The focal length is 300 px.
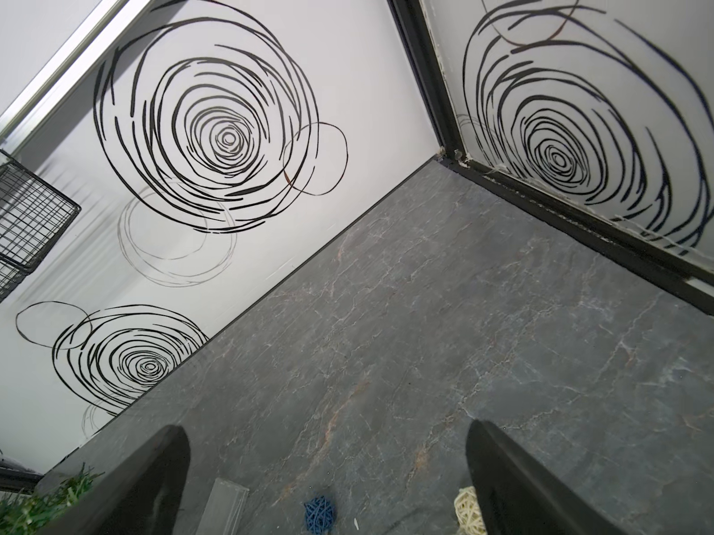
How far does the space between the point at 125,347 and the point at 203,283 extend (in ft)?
0.744

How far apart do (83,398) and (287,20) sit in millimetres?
820

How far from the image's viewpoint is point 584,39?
27.4 cm

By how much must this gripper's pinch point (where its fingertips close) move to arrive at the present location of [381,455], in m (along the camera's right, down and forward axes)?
(0.033, 0.131, 0.218)

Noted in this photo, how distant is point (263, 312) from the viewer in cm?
55.5

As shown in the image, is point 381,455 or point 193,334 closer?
point 381,455

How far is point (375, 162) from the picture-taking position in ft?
1.815

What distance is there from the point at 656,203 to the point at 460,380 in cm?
24.4

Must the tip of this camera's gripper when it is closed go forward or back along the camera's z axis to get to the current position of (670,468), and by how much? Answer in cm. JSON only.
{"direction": "forward", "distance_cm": 12.9}

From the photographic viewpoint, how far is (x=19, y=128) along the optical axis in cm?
33.2

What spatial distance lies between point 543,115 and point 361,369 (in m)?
0.352

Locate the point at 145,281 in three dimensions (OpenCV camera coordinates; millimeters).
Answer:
(-404, 25, 531)

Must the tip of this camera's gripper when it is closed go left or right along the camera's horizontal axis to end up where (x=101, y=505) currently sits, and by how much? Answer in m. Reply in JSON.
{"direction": "left", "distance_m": 0.044}

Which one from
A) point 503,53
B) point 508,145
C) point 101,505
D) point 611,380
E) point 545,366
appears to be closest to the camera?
point 101,505

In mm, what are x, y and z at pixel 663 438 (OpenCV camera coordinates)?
(212, 112, 233)

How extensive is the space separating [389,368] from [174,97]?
453mm

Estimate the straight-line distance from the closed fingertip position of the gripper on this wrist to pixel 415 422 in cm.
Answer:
25.1

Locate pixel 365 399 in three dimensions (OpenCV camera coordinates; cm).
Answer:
(0.8, 14.6, 35.6)

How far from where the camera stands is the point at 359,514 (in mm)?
292

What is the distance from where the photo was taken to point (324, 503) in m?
0.293

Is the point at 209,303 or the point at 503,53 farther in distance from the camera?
the point at 209,303

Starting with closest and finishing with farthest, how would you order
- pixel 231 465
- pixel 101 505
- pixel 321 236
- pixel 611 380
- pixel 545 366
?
1. pixel 101 505
2. pixel 611 380
3. pixel 545 366
4. pixel 231 465
5. pixel 321 236

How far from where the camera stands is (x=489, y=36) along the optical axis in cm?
36.1

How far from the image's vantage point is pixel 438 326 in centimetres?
36.4

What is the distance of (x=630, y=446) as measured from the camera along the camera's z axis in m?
0.238

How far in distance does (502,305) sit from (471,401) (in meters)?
0.102

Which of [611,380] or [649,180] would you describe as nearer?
[611,380]
